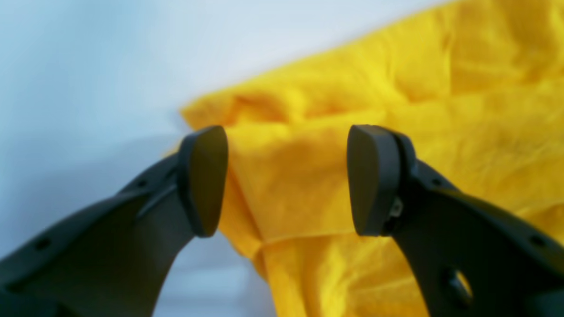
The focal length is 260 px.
The spot at (27,68) is at a depth of 18.9 centimetres.
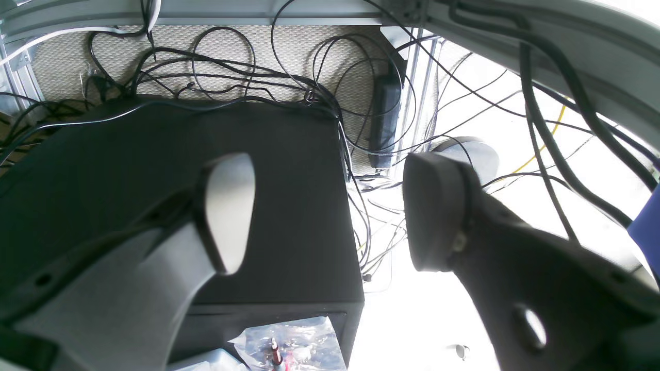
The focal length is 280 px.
The spot at (199,62) is at a depth of 58.4 centimetres.
